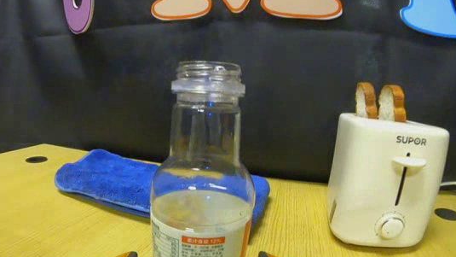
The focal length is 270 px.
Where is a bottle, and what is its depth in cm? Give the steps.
Location: (202, 187)
Edges: (150, 195), (254, 195)
Size in the image = 254 - 150 = 104 px
Actual size: about 5.6 cm
Distance from the camera = focal length * actual size / size in the image = 270 * 5.6 / 104 = 14.5 cm
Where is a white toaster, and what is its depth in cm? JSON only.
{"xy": [388, 153], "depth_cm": 23.9}
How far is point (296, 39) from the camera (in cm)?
45.2
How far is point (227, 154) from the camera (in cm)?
14.2
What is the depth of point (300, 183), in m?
0.53
